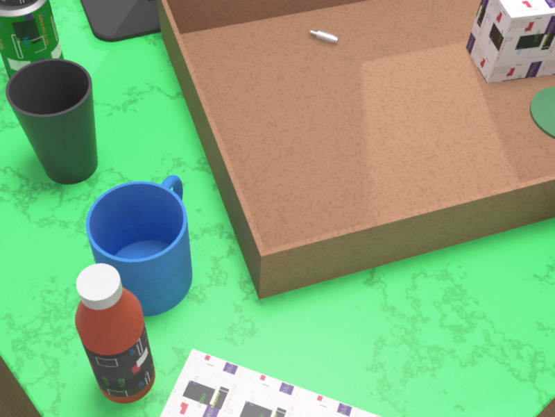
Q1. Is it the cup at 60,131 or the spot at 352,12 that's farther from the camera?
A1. the spot at 352,12

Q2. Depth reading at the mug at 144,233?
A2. 69 centimetres

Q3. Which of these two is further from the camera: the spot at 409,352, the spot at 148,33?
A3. the spot at 148,33

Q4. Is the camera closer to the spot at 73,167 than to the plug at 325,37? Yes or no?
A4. yes

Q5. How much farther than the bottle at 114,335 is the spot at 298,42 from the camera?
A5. 38 centimetres

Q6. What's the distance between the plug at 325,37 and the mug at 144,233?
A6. 37 centimetres

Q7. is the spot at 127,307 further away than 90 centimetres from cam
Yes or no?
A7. no

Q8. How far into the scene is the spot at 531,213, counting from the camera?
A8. 72 centimetres

